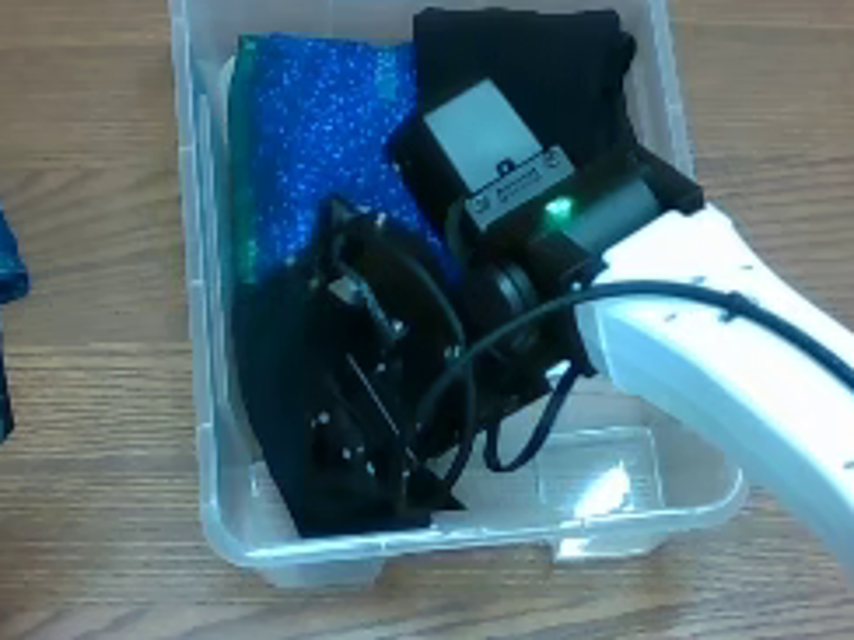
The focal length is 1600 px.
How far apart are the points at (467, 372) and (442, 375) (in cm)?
1.5
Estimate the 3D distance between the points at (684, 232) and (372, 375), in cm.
19.9
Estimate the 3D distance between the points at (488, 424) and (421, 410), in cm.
3.8
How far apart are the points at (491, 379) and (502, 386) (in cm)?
0.6
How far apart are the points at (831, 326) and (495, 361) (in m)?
0.210
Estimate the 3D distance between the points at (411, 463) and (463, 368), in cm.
5.1
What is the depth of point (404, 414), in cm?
74.5
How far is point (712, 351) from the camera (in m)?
0.548
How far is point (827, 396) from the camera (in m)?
0.517
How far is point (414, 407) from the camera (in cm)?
75.0
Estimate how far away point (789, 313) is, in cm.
55.0
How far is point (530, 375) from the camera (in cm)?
72.2
